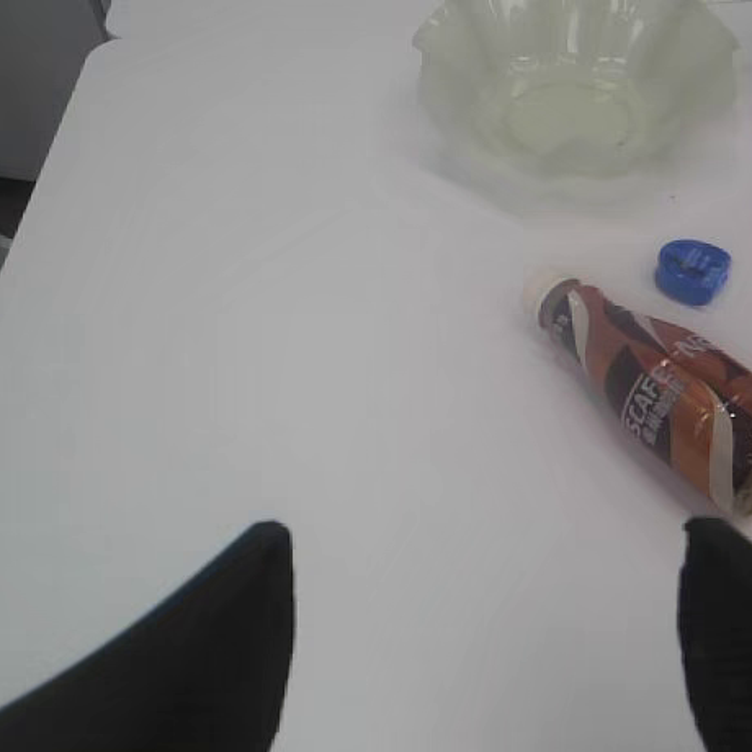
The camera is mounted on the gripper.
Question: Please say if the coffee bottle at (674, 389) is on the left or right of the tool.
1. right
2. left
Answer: 1.

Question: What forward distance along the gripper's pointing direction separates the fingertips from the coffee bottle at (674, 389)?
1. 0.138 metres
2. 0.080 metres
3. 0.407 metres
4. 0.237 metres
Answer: 4.

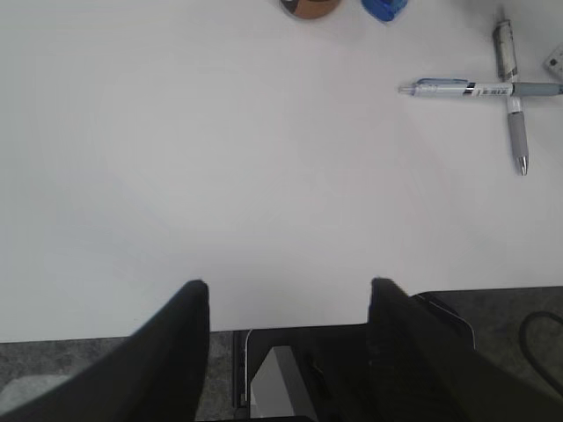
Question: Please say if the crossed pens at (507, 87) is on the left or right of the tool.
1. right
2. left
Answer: 1.

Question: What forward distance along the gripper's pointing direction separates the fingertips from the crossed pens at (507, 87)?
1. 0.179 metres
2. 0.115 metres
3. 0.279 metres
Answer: 3.

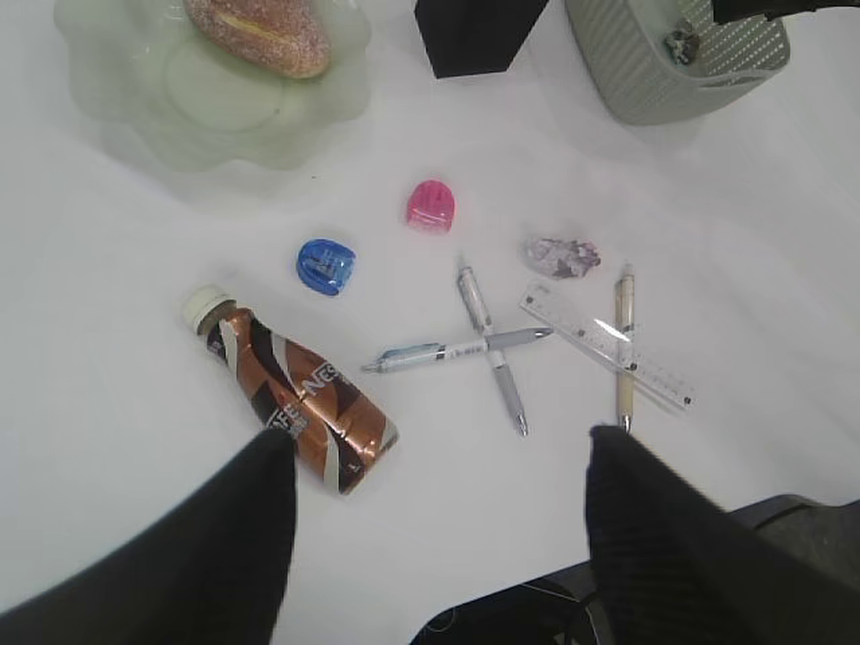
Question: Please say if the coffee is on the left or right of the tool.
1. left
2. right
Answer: 1.

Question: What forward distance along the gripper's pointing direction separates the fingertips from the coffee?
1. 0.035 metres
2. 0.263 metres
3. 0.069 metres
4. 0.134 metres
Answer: 2.

